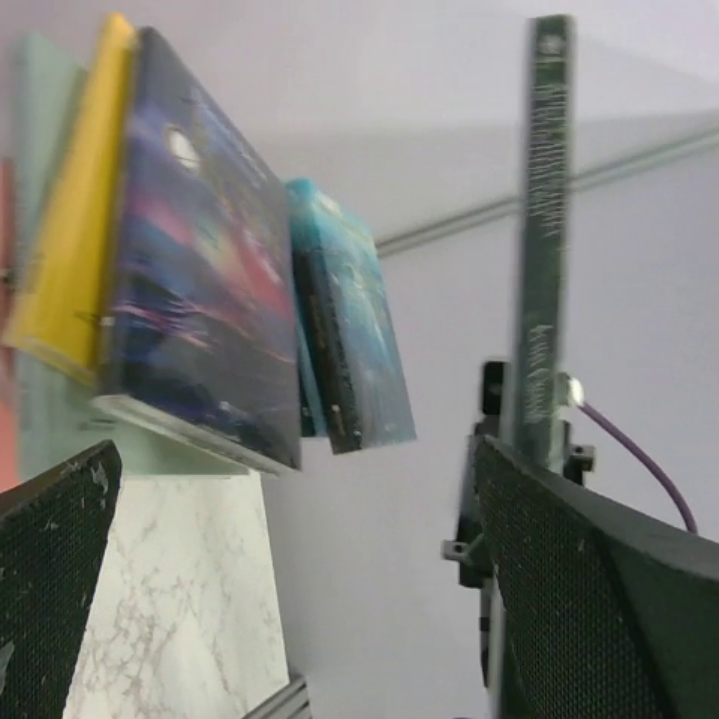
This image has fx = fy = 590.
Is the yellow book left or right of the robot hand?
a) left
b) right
a) left
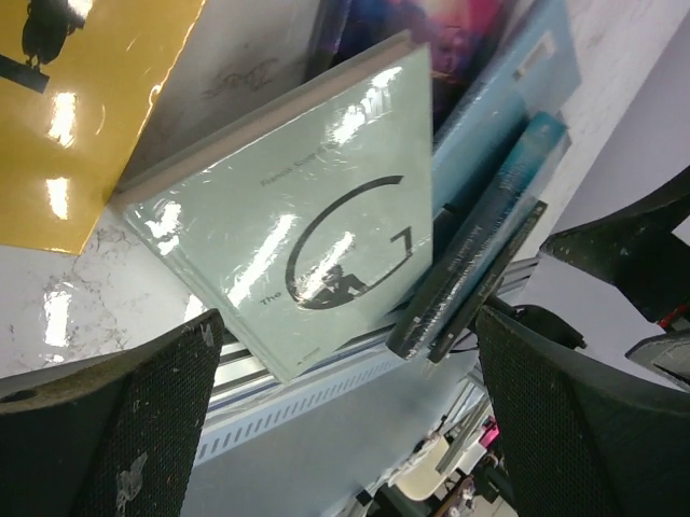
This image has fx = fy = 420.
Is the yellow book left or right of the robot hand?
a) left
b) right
a) left
